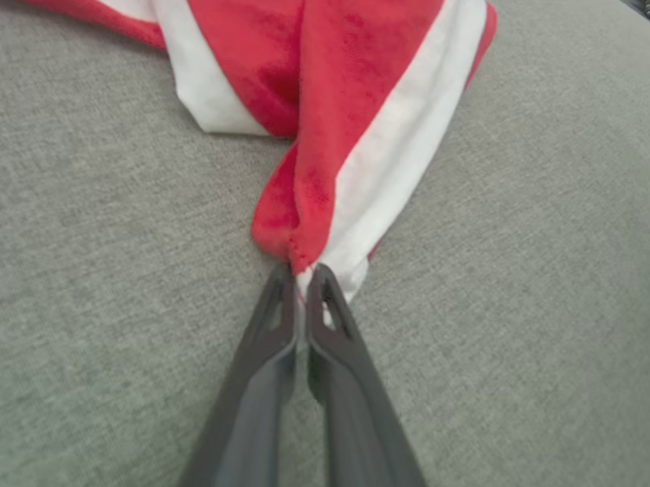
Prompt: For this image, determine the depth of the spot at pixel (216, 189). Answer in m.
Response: 0.11 meters.

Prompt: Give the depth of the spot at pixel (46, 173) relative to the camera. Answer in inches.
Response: The spot at pixel (46, 173) sits about 4 inches away.

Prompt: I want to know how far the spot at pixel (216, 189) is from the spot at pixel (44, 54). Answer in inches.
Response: Around 3 inches.

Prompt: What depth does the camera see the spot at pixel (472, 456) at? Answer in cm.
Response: Roughly 11 centimeters from the viewpoint.

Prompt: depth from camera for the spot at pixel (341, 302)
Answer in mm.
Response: Close to 89 millimeters.

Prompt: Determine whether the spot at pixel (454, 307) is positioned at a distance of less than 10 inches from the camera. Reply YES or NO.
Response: YES.

